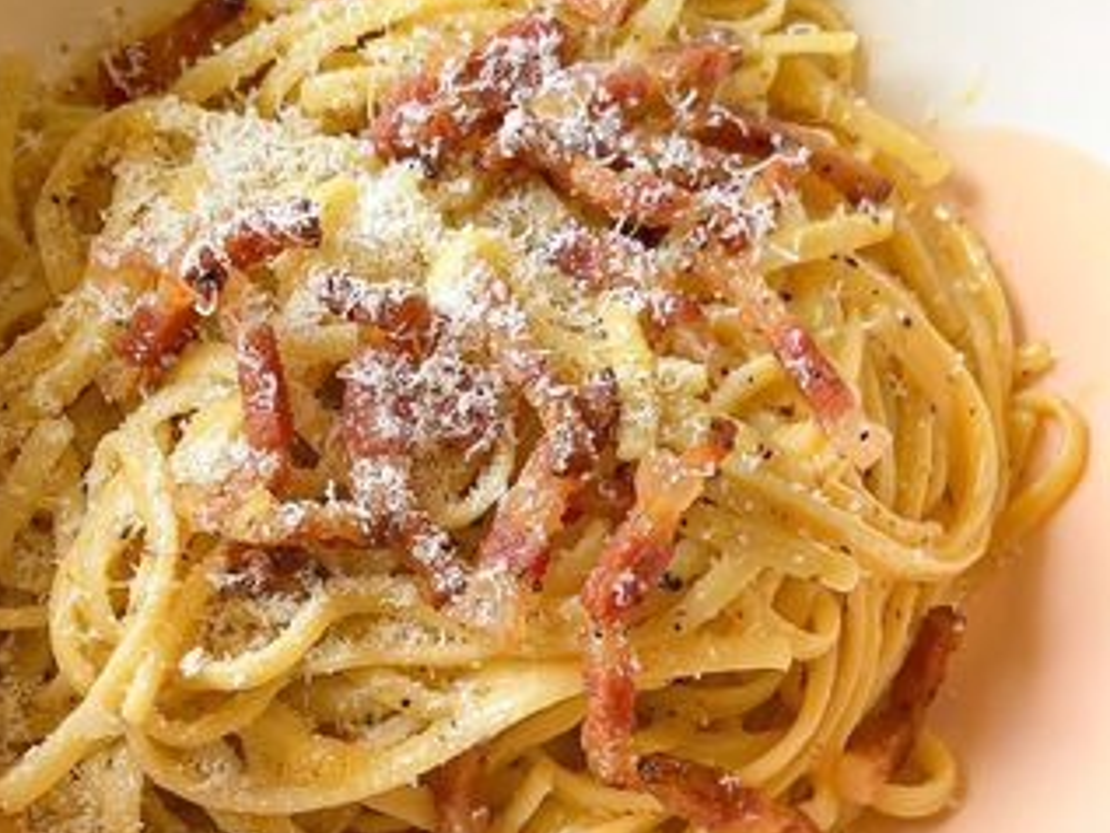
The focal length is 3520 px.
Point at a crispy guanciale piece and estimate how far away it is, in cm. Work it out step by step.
Pixel: (632, 589)
Endpoints: (590, 768), (712, 421)
Apparent span = sqrt((712 - 590)^2 + (768 - 421)^2) = 368 px
Real span: about 5.2 cm
Depth = focal length * real span / apparent span = 3520 * 5.2 / 368 = 49.7 cm
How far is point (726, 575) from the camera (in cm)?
51.0
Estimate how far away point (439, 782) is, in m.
0.515
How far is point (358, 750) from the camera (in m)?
0.509
